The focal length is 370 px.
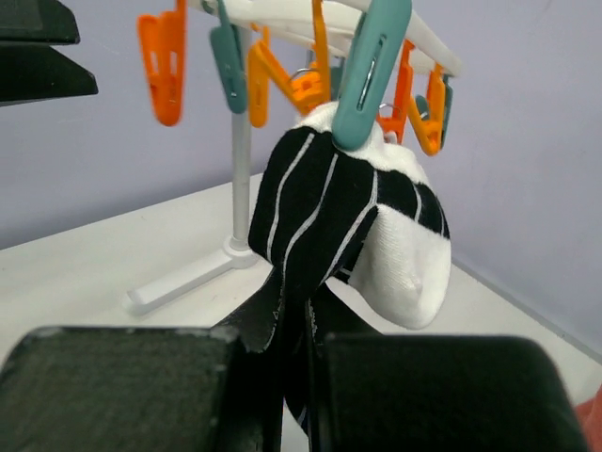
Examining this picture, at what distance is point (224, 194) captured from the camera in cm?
73.3

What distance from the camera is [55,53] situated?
0.723ft

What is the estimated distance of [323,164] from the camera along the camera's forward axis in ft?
0.376

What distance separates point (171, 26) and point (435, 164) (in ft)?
1.700

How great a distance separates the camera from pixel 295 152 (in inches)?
4.54

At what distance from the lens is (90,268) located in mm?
544

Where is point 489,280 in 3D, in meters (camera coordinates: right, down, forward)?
(0.311, 0.091, 0.609)

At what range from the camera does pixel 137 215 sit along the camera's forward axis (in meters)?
0.656

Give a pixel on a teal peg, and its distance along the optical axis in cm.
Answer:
(372, 66), 11.9 cm

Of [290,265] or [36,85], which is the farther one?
[36,85]

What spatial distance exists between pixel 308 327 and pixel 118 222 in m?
0.639

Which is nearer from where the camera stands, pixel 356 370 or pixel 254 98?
pixel 356 370

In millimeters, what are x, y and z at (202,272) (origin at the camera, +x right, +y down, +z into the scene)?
(-143, 68, 530)

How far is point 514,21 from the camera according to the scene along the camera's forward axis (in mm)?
461

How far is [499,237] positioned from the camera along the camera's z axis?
1.890 feet

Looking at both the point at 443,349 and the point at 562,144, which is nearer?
the point at 443,349

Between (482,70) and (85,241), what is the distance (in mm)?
654

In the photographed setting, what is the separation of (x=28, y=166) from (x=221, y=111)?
324 mm
